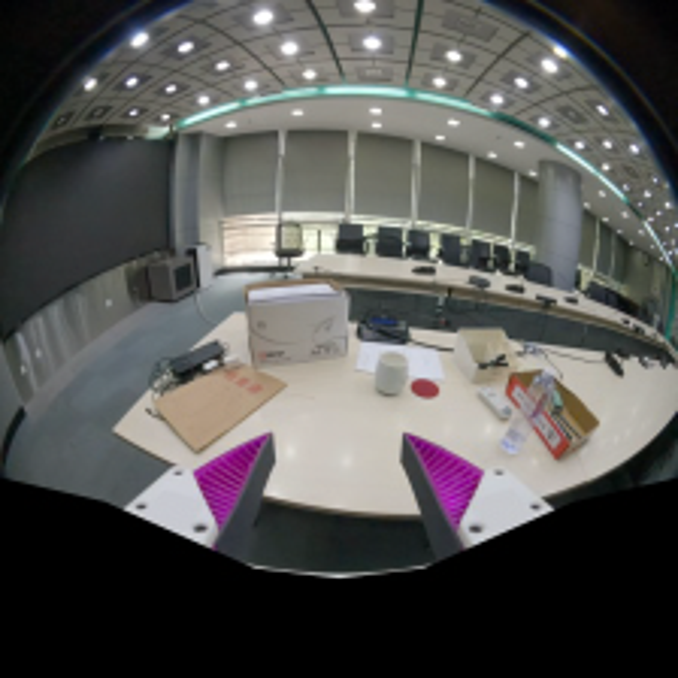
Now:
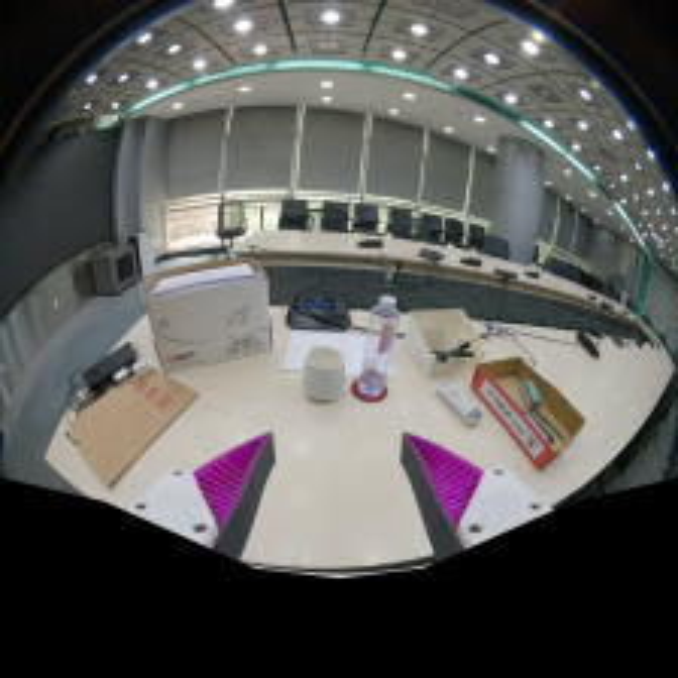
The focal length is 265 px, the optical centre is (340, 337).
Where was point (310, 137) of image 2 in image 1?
[362, 163]
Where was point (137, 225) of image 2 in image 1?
[196, 238]
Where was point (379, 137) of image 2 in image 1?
[428, 163]
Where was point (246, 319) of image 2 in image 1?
[330, 327]
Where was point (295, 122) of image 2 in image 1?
[347, 147]
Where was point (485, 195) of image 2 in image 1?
[530, 220]
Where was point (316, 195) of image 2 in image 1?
[370, 219]
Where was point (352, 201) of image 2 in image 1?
[405, 226]
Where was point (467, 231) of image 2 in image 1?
[514, 258]
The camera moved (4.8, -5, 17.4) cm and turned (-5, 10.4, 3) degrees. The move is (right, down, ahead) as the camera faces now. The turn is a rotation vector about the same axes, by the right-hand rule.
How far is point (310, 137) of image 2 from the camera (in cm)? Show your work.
Same point in image 1: (362, 163)
Lens distortion: too large to triangulate
Depth by eye ≈ 395.1 cm
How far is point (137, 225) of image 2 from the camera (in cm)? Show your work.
Same point in image 1: (196, 238)
Lens distortion: too large to triangulate
Depth by eye ≈ 308.5 cm
